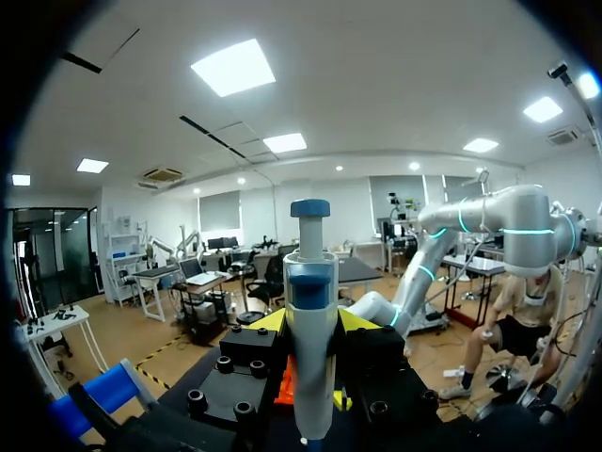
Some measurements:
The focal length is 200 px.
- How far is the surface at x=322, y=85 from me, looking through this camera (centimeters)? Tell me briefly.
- The distance between the lens and the surface at x=322, y=85 is 158.6 cm.
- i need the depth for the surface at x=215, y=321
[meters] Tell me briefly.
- The estimated depth of the surface at x=215, y=321 from the camera is 2.431 m.
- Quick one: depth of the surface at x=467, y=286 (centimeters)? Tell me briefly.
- The estimated depth of the surface at x=467, y=286 from the camera is 269.9 cm.
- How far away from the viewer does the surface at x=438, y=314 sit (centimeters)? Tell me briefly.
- The surface at x=438, y=314 has a depth from the camera of 185.9 cm.
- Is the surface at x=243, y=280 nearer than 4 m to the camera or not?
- yes
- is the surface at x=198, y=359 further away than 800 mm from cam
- yes
